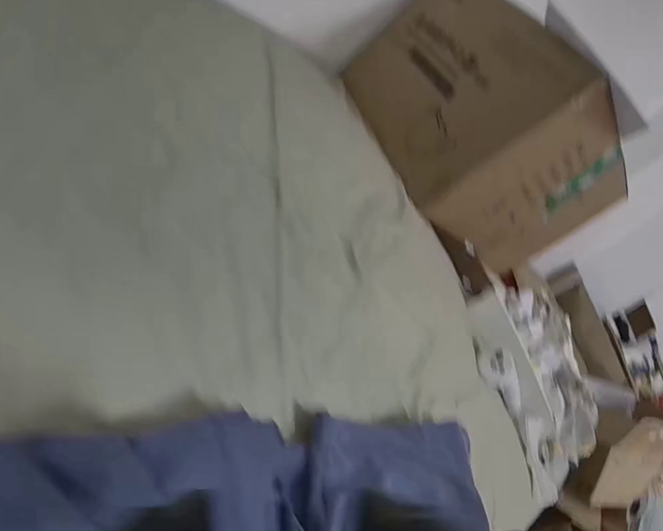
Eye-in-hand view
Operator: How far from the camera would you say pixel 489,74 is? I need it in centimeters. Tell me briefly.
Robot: Pixel 489,74 appears at a camera distance of 74.0 centimeters.
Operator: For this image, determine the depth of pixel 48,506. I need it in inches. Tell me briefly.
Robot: From where the picture was taken, pixel 48,506 is about 4.0 inches away.
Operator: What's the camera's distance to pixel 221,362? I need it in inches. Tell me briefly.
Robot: The range from the camera to pixel 221,362 is 9.1 inches.
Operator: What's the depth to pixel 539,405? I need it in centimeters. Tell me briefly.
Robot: In this image, the depth of pixel 539,405 is roughly 59.0 centimeters.
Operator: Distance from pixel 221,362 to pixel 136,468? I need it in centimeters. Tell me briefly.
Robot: The distance from pixel 136,468 to pixel 221,362 is 9.6 centimeters.
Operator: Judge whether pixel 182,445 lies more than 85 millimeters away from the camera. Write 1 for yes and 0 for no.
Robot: 1
